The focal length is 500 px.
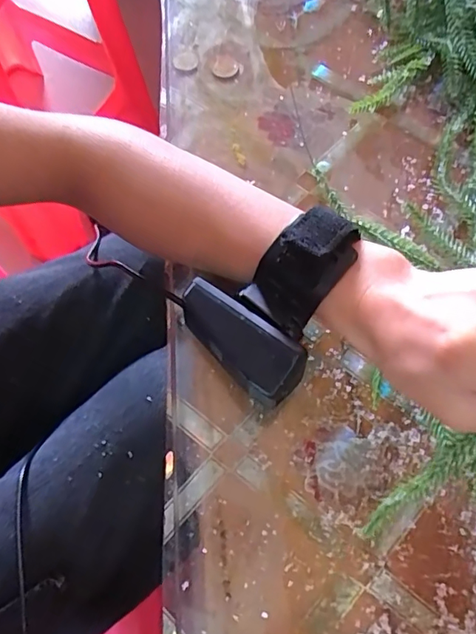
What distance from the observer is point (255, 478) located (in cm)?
25.9

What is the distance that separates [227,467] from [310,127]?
23.2cm

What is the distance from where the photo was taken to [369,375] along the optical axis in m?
0.28

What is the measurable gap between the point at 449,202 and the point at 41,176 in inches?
9.41

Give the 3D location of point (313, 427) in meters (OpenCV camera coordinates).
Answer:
(0.040, 0.058, 0.264)

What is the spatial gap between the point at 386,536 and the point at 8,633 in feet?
0.89

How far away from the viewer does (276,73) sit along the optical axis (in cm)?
36.3

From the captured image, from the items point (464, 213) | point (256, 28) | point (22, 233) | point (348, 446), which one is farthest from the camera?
point (22, 233)

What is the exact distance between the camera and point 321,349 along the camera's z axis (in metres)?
0.28

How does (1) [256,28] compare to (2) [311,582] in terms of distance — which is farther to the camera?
(1) [256,28]

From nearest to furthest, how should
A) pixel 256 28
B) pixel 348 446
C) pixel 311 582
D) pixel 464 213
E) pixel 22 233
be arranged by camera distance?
pixel 311 582, pixel 348 446, pixel 464 213, pixel 256 28, pixel 22 233

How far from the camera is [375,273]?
0.23 metres

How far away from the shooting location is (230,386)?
0.27 metres

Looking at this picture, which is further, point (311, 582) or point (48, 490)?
point (48, 490)

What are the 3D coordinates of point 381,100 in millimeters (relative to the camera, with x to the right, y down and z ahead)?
(98, -148, 346)

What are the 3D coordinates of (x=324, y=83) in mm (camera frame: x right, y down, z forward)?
(62, -166, 359)

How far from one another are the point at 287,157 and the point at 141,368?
0.578ft

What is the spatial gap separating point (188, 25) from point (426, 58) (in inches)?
6.91

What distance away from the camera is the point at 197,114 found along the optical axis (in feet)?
1.15

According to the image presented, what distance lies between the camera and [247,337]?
0.792ft

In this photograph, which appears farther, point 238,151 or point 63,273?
point 63,273

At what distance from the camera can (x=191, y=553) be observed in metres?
0.25

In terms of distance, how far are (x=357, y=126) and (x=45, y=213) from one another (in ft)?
2.11
